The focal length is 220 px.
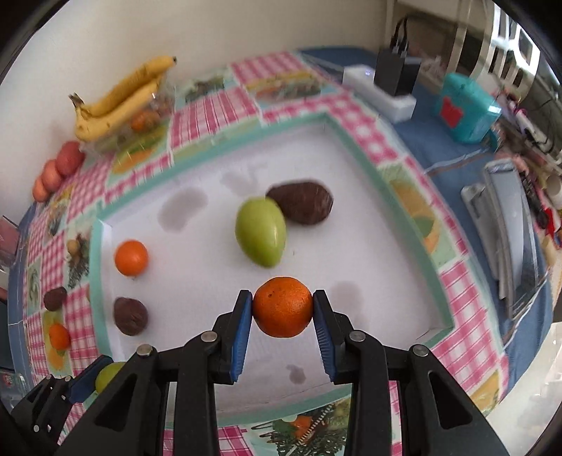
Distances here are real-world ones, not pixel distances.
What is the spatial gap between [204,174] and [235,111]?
0.108 meters

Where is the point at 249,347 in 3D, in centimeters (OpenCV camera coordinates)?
(-2.3, 8.1, 14.9)

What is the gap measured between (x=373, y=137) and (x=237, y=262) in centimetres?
19.8

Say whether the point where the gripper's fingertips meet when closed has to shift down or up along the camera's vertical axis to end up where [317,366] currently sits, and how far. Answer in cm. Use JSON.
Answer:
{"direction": "down", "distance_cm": 5.6}

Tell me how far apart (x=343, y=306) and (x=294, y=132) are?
0.172 metres

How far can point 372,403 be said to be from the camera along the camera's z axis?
44 mm

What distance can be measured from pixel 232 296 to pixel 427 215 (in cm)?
19.2

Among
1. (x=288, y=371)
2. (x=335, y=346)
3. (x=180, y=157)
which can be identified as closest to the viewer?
(x=335, y=346)

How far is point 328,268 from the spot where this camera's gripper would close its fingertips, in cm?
5.2

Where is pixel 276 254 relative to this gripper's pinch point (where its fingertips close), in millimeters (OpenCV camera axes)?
(-4, -28, 18)

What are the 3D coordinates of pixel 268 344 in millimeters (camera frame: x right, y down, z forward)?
(-9, 78, 148)

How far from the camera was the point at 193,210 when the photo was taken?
7.78 inches

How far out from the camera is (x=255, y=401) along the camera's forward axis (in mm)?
133

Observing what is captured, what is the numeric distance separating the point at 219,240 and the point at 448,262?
0.690ft

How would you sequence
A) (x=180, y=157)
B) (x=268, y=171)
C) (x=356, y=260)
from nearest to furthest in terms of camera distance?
(x=356, y=260) → (x=268, y=171) → (x=180, y=157)

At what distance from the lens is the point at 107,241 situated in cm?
19.6

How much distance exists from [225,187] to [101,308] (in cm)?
18.2

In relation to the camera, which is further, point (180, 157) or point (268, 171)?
point (180, 157)

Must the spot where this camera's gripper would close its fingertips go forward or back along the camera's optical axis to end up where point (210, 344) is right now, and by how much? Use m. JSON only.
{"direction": "back", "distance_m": 0.057}

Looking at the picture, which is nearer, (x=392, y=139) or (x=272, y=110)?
(x=392, y=139)

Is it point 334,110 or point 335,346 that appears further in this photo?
point 334,110

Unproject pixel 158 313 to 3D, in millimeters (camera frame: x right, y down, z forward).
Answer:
(-109, 65, 165)

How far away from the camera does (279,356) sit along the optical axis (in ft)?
0.472

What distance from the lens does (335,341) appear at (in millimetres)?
75

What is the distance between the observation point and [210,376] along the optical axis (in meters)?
0.060

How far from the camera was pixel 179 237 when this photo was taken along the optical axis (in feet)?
0.621

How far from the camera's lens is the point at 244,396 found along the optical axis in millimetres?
135
